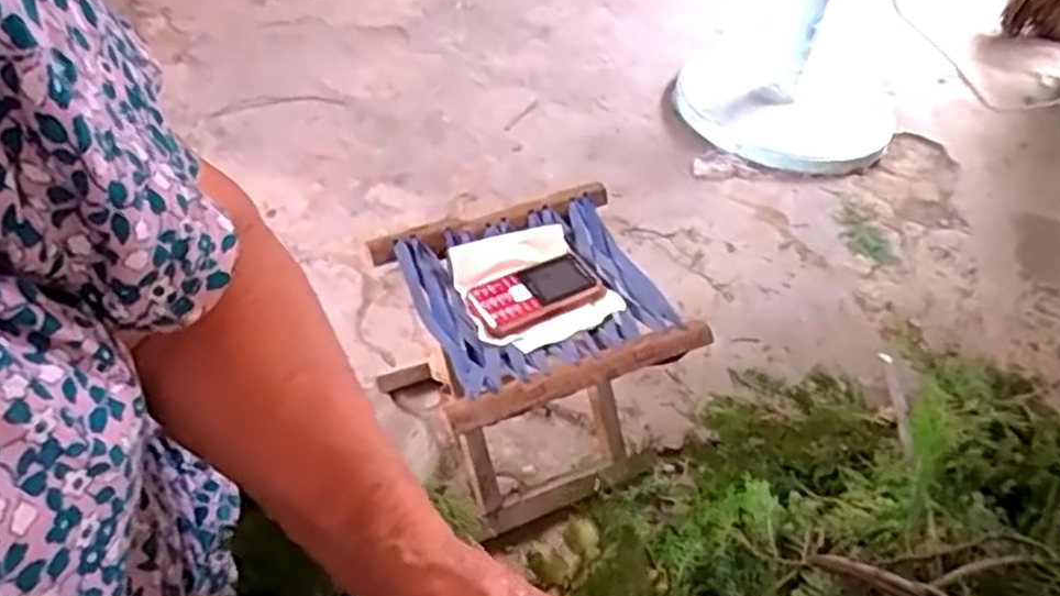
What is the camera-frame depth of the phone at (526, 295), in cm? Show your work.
Edge pixels: (472, 316), (592, 271)
Real size across the line of sight ≈ 11.9 cm
Size in the image = √((592 - 472)² + (316 - 271)²) = 128 px
Focal length ≈ 780 px
Depth = focal length · real size / size in the image = 780 · 11.9 / 128 = 72.5 cm
